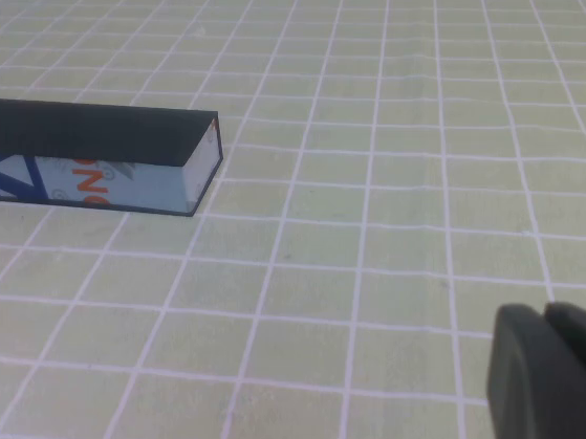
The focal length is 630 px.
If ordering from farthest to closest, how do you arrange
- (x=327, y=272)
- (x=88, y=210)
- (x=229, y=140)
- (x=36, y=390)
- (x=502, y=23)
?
(x=502, y=23) → (x=229, y=140) → (x=88, y=210) → (x=327, y=272) → (x=36, y=390)

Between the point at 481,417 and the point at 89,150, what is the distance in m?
0.262

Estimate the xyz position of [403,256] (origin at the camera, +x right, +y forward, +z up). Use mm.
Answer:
(62, 356, -21)

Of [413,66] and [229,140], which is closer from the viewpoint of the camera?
[229,140]

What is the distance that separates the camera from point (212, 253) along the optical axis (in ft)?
1.182

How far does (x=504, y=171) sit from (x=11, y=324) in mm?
313

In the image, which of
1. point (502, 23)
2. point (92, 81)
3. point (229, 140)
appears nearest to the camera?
point (229, 140)

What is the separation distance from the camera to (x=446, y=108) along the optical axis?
1.619 ft

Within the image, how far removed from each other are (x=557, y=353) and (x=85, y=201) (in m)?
0.344

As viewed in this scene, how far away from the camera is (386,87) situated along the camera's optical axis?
0.522 m

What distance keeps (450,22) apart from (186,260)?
1.352 feet

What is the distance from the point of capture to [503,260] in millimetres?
353

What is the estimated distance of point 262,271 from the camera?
34.7 centimetres

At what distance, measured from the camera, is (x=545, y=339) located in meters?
0.098

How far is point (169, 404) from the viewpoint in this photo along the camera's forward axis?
279 mm

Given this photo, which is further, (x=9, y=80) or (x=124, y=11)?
(x=124, y=11)

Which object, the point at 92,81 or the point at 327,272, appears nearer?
the point at 327,272

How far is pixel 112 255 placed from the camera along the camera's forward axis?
0.360m

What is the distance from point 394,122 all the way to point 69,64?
0.294 metres

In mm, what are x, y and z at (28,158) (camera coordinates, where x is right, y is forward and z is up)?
(-157, 378, 36)

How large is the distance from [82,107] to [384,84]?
0.243 m

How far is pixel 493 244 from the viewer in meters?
0.364

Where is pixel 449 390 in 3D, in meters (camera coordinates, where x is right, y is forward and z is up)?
(0.071, 0.285, -0.077)
